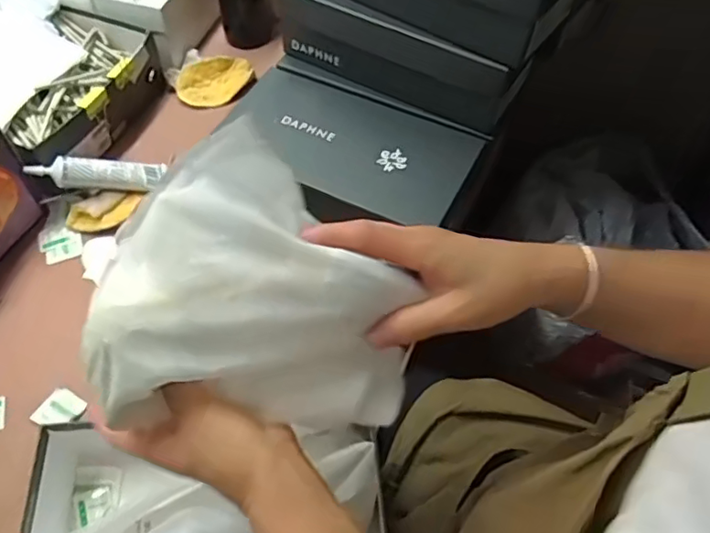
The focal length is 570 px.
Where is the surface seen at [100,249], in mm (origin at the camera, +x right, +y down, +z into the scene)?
(-314, -21, 681)

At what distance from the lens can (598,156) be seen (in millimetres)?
961

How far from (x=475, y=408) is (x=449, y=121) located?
33.0 cm

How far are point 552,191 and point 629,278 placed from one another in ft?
1.77

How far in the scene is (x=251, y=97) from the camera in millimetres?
685

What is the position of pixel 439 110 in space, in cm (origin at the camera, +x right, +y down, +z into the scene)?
(9.9, -18.5, 68.4)

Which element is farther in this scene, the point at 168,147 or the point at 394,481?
the point at 168,147

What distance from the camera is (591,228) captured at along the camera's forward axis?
86.8cm

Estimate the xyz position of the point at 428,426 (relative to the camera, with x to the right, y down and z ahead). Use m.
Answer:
(0.076, 0.166, 0.600)

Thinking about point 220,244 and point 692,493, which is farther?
point 220,244

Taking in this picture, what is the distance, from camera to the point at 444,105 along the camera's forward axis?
0.68m

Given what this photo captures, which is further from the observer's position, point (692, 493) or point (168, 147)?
point (168, 147)

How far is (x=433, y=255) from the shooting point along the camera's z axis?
0.36 meters

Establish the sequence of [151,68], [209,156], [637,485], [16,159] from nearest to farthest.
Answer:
[637,485] < [209,156] < [16,159] < [151,68]

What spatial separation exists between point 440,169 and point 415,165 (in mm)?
28

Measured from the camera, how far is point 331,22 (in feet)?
2.20

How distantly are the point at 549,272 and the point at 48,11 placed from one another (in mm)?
771

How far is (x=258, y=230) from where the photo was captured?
0.34 meters

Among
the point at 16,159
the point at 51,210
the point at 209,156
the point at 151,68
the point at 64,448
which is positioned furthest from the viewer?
the point at 151,68

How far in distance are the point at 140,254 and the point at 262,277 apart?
0.253 feet

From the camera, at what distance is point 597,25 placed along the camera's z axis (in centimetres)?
97.7

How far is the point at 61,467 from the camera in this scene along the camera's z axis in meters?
0.54

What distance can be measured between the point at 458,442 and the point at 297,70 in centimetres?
49.1
